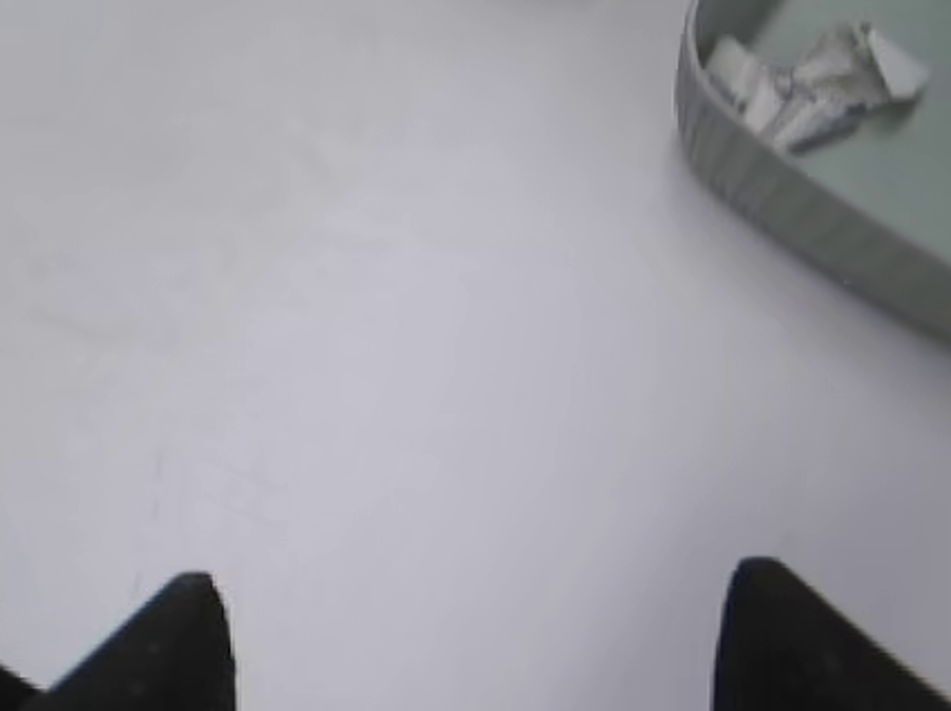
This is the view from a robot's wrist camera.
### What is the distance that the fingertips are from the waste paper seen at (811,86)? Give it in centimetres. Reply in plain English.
roughly 35.3 centimetres

